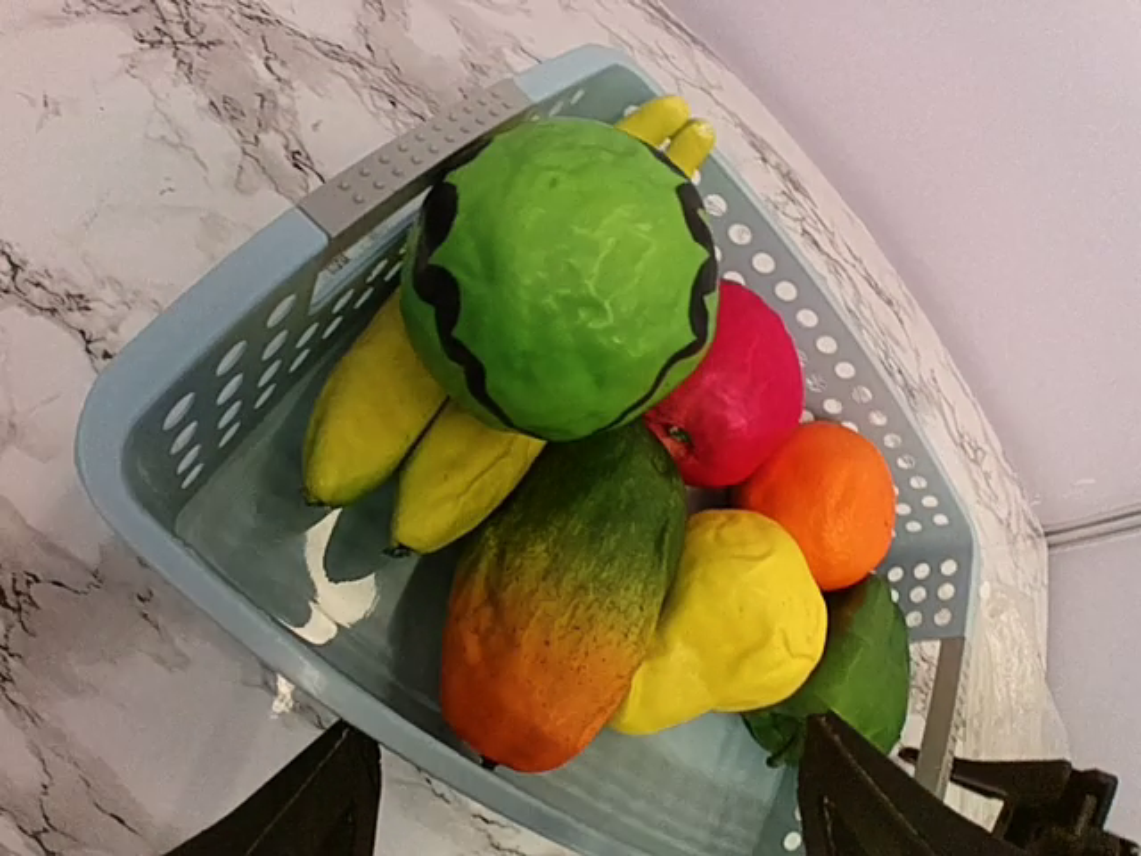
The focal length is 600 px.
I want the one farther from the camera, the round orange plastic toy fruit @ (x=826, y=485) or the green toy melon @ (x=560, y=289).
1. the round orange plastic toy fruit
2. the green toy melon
1
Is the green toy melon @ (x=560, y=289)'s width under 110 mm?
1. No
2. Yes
2
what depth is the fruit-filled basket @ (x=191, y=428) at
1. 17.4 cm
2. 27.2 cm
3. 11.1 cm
3
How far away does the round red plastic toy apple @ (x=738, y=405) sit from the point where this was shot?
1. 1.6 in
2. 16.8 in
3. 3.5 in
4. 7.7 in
4
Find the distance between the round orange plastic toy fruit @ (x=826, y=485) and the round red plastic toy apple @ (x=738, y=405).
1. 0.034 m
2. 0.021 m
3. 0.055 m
3
